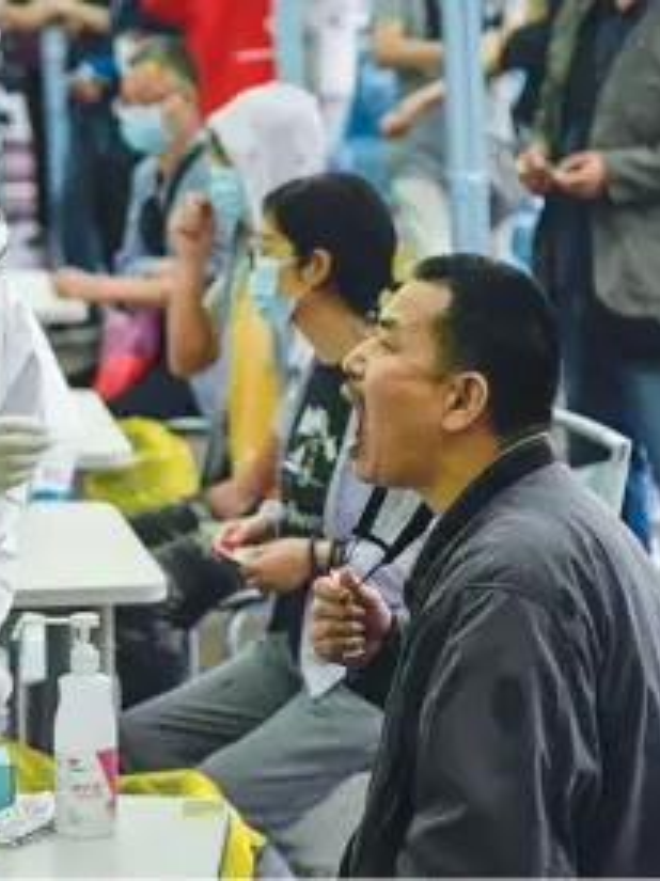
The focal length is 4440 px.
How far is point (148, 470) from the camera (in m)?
9.408
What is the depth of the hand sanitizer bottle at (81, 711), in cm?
457.1
